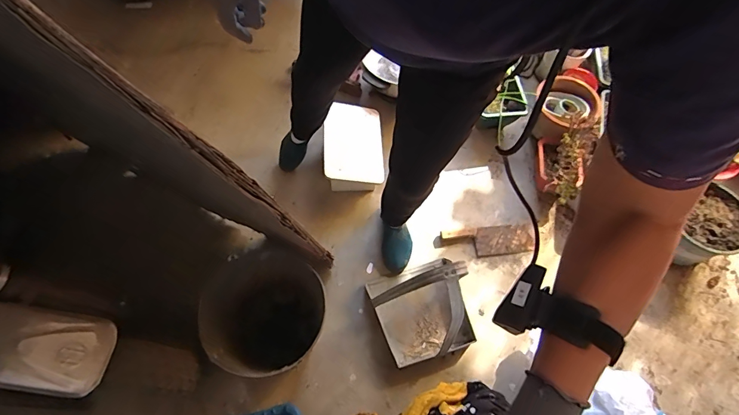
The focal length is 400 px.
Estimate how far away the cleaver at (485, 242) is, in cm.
127.3
